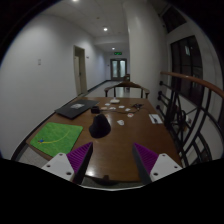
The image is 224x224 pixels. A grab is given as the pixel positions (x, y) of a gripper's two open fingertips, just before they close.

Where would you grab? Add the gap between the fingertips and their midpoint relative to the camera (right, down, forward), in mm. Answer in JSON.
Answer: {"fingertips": [[89, 123], [110, 119]], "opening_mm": 89, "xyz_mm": [-51, 41, 367]}

